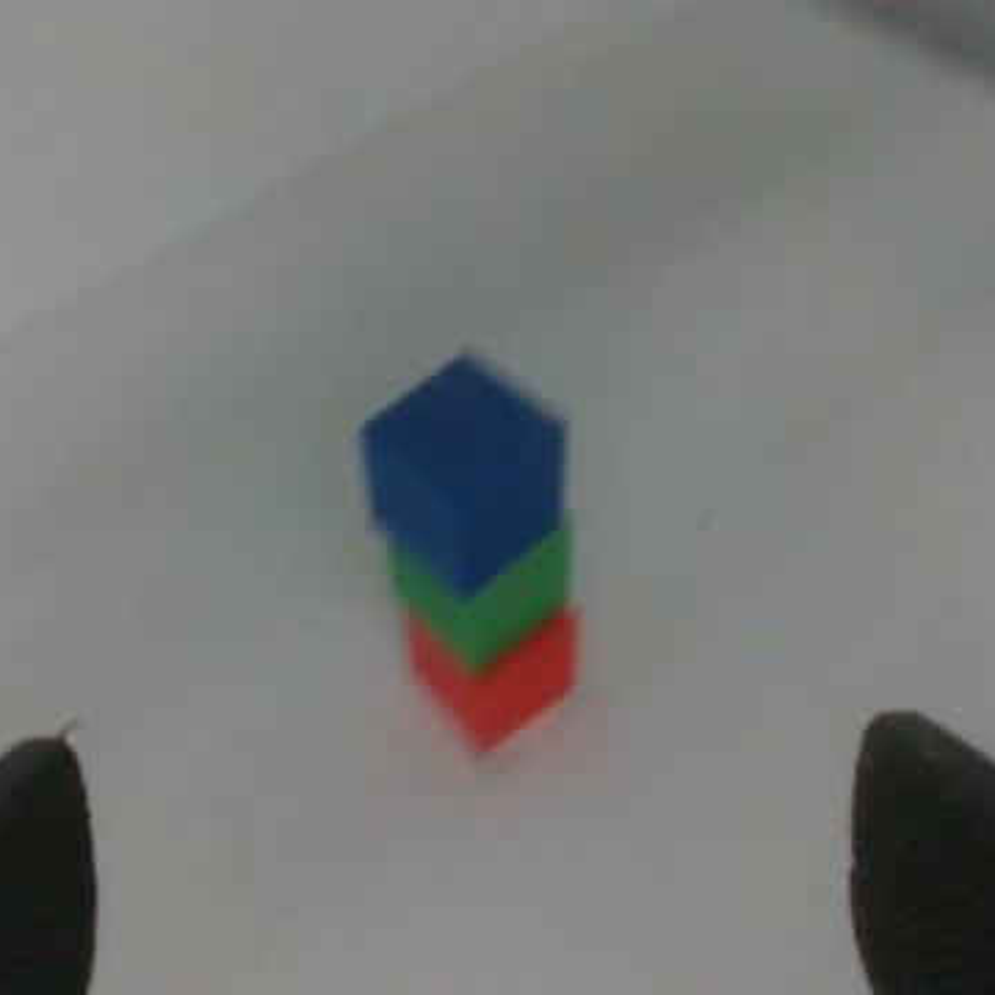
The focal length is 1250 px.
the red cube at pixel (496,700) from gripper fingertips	0.367 meters
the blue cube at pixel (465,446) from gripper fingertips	0.289 meters
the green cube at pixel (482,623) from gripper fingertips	0.330 meters
